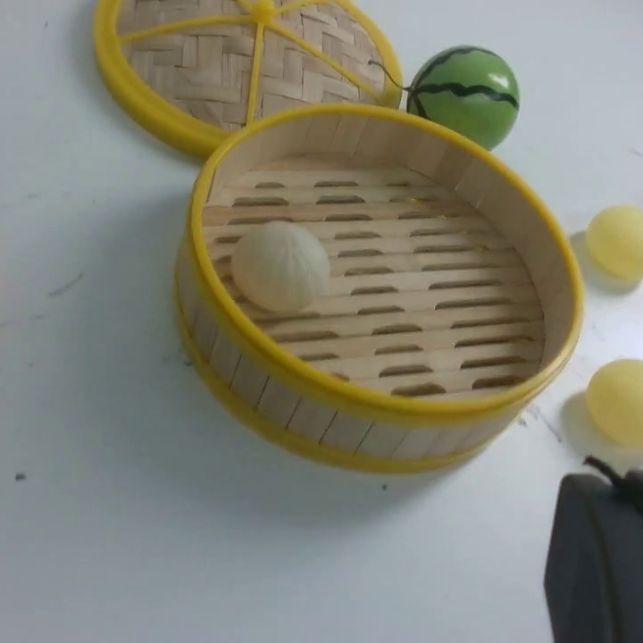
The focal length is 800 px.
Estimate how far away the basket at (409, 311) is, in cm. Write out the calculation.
True span ≈ 21.0 cm
Opposite edges: (181, 245), (577, 336)
Span in the image = √((577 − 181)² + (336 − 245)²) = 406 px
Distance from the camera = focal length × true span / span in the image = 800 × 21.0 / 406 = 41.4 cm
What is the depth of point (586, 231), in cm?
55.0
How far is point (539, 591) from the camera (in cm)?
40.1
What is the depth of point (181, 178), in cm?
51.1
